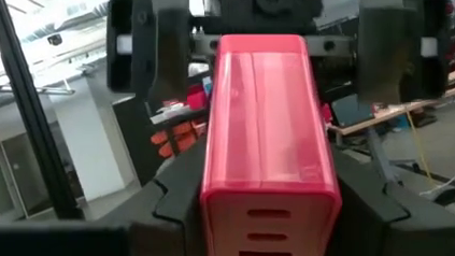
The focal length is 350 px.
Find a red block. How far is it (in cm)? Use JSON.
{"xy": [267, 138], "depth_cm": 7.6}
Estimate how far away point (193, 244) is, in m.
0.070
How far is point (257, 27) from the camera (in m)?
0.199
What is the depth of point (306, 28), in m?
0.199
